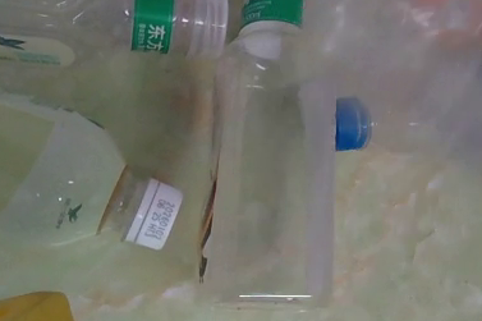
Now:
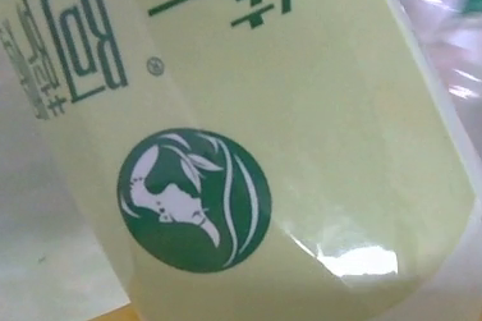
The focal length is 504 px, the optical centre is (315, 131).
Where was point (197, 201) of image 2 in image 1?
out of view
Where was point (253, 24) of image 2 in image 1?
out of view
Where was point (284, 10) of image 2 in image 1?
out of view
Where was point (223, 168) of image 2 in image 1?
out of view
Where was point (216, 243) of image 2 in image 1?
out of view
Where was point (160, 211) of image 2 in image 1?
out of view
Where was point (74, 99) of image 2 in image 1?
out of view
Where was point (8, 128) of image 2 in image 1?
out of view
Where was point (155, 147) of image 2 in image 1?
out of view
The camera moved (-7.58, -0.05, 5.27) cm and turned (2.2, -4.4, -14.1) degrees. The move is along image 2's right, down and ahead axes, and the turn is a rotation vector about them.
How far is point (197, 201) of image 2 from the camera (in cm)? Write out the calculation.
In image 1: out of view, so can't triangulate
Depth by eye: about 5.9 cm
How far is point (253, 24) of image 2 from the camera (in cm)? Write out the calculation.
In image 1: out of view, so can't triangulate
Depth by eye: about 5.8 cm
